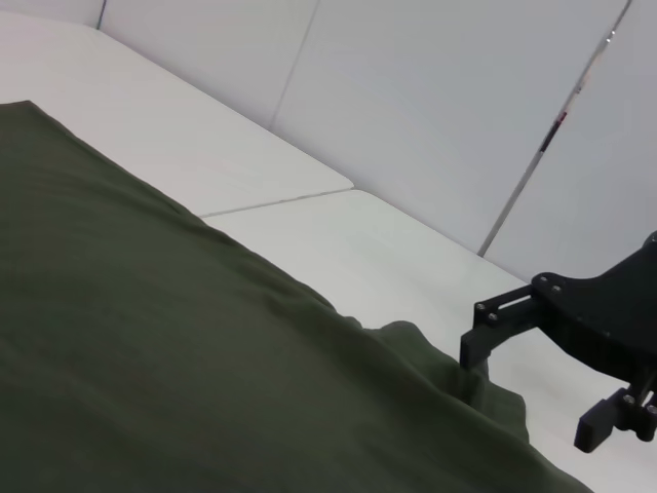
(1) Which is farther from the spot the photo was taken from, the point at column 74, row 431 or the point at column 88, row 37?
Solution: The point at column 88, row 37.
(2) Please identify which of the point at column 627, row 221 and the point at column 353, row 120 is nearest the camera.
Solution: The point at column 627, row 221.
(3) From where the camera is, is the point at column 347, row 212 the more distant one compared to the point at column 136, row 256? Reply YES or NO.
Solution: YES.
(4) How much distance separates the camera from the point at column 106, row 69?
Solution: 0.892 meters.
(5) Please estimate how far the point at column 136, row 256 lies from the point at column 347, row 212.
Solution: 0.362 meters.
